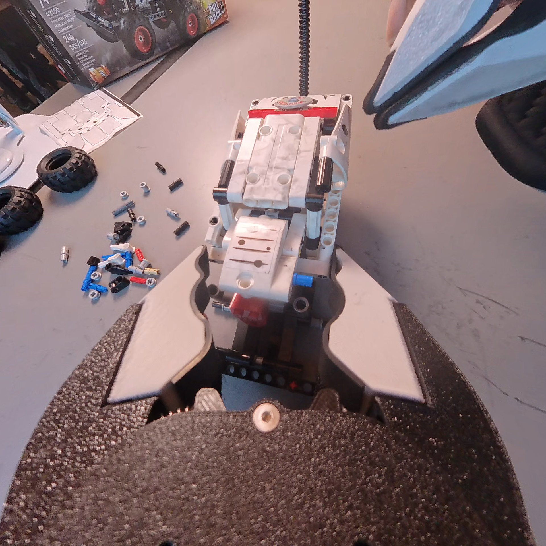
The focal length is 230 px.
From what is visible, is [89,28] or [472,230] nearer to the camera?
[472,230]

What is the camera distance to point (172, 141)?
0.280 metres

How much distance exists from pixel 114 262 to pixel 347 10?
50.2 centimetres

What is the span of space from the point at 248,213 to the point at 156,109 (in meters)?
0.310

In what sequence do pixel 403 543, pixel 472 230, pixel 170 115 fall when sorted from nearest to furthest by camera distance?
pixel 403 543 < pixel 472 230 < pixel 170 115

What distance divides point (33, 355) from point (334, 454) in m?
0.247

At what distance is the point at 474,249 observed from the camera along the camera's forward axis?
169 mm

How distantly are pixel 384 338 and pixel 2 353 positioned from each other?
28.5 cm

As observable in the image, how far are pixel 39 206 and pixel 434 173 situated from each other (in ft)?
1.319

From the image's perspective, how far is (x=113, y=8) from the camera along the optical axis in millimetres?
319

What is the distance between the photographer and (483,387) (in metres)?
0.133

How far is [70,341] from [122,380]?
17.2 cm

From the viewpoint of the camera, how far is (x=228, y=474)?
44 mm

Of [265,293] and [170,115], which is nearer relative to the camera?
[265,293]

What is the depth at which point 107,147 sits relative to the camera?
0.294 metres

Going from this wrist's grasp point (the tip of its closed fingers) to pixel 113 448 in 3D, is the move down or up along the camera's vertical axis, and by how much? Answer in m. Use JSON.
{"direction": "down", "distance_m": 0.053}

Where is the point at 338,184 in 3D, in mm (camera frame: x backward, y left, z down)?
(-132, -38, -51)

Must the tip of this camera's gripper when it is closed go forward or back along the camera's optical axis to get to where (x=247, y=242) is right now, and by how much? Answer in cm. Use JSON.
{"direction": "back", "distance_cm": 4.5}

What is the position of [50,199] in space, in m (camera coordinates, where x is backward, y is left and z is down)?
(-0.265, 0.258, -0.085)

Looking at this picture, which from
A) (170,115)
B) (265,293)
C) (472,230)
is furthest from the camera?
(170,115)

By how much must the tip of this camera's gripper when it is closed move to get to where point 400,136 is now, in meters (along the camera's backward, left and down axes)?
(-0.076, -0.127, -0.122)

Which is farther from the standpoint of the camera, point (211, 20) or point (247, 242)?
point (211, 20)

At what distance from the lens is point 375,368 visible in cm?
6.7

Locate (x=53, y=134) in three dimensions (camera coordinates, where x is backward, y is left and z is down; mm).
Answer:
(-317, 305, -192)

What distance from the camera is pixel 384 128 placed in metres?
0.082

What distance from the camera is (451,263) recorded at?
167 millimetres

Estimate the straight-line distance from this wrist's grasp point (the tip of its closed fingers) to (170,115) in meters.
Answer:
0.286
